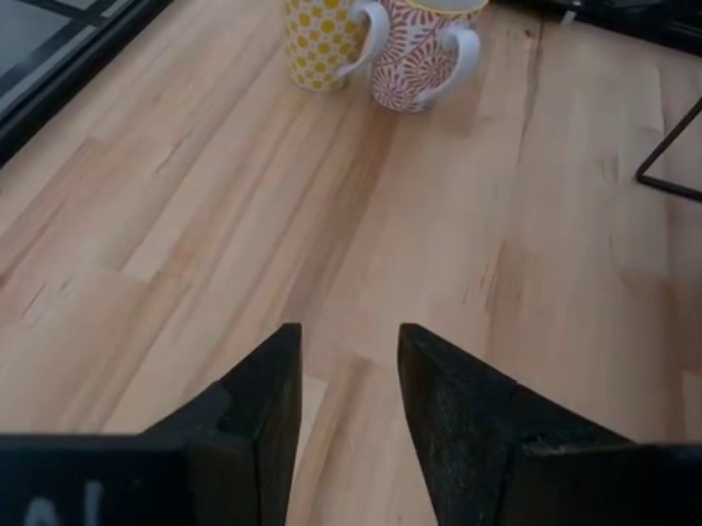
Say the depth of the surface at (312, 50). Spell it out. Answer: Forty-one centimetres.
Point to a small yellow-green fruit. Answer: No small yellow-green fruit in view.
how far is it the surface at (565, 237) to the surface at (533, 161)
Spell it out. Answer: Nine centimetres.
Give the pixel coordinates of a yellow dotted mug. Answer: (319, 37)
